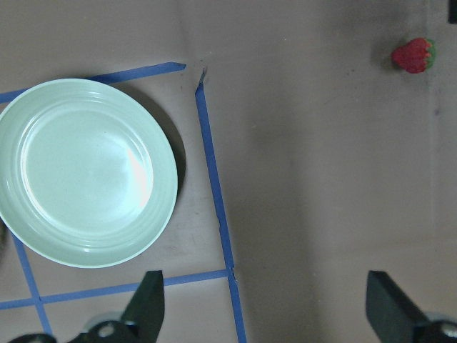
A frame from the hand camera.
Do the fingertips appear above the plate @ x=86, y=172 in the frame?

No.

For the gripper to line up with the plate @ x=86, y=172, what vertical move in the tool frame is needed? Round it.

Relative to where the jaws point in the wrist view, the plate is 3 centimetres up.

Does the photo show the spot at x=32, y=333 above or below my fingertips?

The spot at x=32, y=333 appears below the fingertips in the photo.

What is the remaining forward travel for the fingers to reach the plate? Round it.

Looking down the gripper's axis, the fingertips are behind the plate by 20 centimetres.

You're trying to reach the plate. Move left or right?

Relative to my fingers, the plate is on my left.

